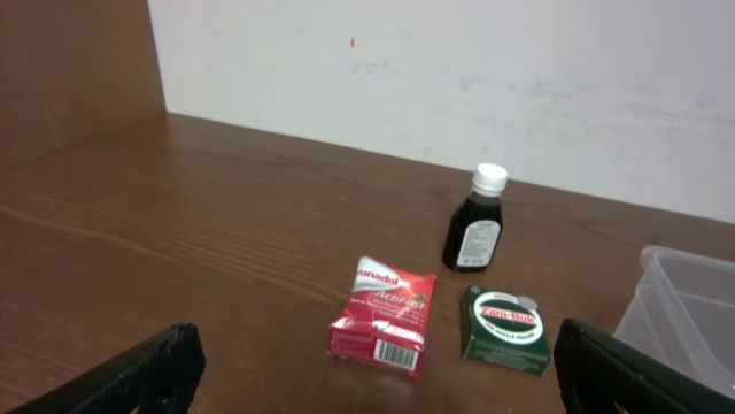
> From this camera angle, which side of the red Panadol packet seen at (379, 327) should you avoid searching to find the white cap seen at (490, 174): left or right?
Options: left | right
left
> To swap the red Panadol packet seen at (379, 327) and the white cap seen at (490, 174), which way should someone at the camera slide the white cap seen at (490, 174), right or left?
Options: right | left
left
